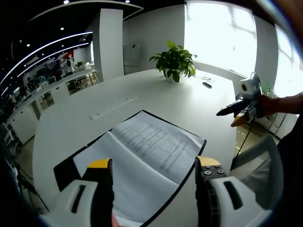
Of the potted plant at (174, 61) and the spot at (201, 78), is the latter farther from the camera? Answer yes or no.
yes
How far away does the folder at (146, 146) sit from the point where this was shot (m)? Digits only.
0.293
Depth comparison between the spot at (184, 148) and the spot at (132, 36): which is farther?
spot at (132, 36)
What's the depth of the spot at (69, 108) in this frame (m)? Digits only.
0.505
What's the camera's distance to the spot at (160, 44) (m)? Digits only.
2.254
